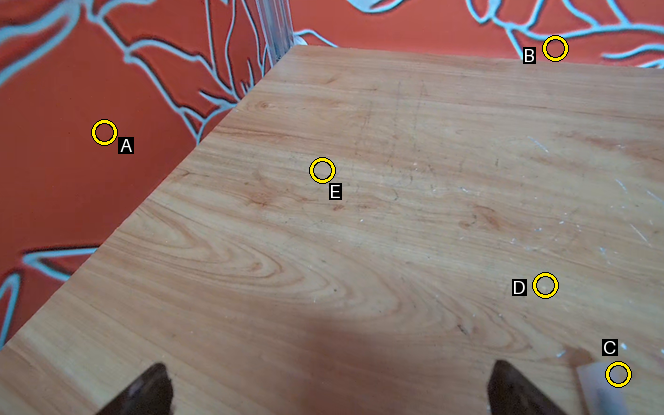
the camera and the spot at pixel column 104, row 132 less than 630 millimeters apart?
Yes
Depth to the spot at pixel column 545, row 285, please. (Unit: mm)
204 millimeters
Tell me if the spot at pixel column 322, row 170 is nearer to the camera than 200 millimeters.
No
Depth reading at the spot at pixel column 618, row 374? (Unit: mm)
171 millimeters
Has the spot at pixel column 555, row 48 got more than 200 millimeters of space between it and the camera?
Yes
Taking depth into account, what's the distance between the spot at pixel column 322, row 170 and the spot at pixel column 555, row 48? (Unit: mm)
329 millimeters
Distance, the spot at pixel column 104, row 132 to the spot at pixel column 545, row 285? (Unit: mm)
377 millimeters
